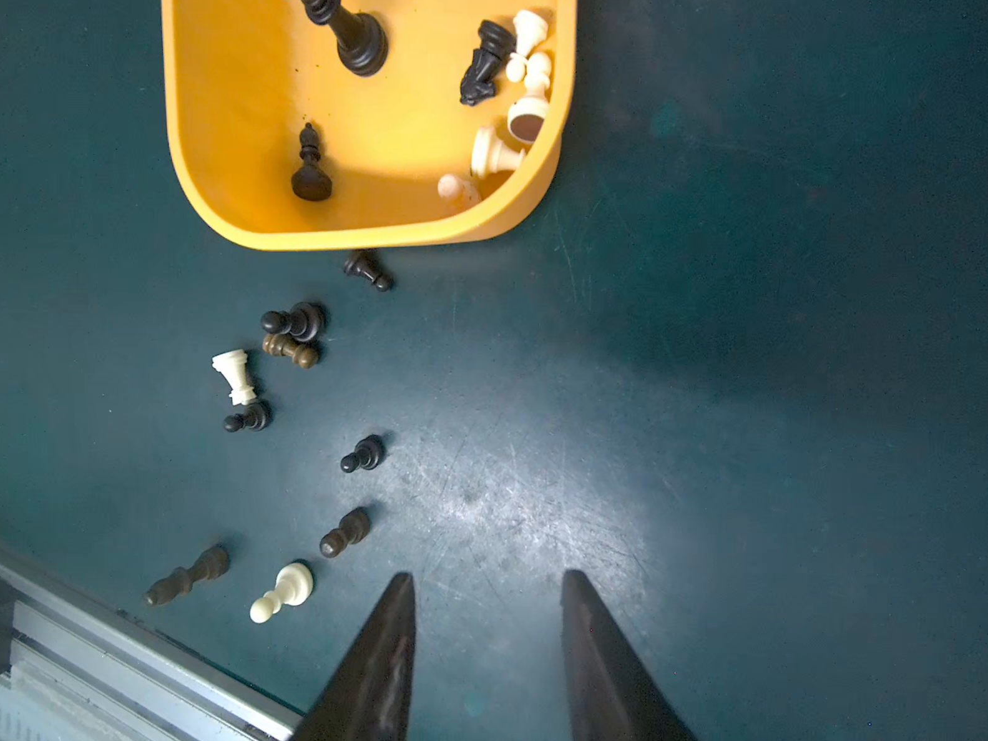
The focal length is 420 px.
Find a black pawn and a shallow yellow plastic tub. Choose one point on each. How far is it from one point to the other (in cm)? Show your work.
Black pawn: pixel (365, 457), depth ≈ 22.7 cm
Shallow yellow plastic tub: pixel (257, 75), depth ≈ 20.6 cm
Gap in the image plane ≈ 18.6 cm
Depth gap = 22.7 − 20.6 = 2.1 cm
Total distance = √(gap in the image plane² + depth gap²) = √(18.6² + 2.1²) = 18.7 cm
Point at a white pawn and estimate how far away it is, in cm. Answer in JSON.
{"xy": [294, 580], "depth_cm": 24.3}
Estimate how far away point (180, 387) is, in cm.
27.2
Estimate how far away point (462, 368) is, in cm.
21.9
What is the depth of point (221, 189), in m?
0.18
